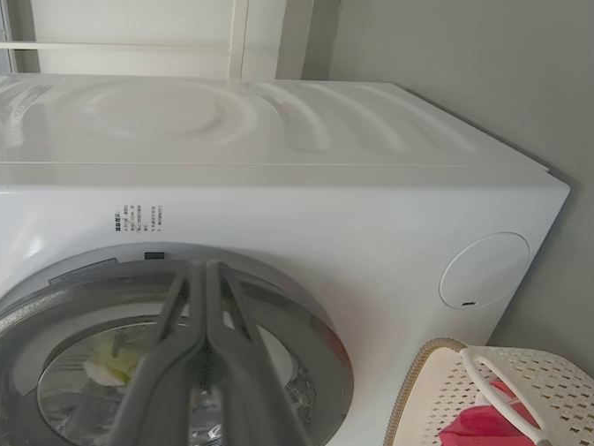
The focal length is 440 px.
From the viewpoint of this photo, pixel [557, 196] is 49.9 cm away.
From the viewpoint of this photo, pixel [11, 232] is 34.2 cm away.
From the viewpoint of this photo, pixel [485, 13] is 63.4 cm away.
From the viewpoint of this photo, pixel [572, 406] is 39.5 cm away.
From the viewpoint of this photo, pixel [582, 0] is 50.4 cm away.
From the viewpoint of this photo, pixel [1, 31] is 90.1 cm away.
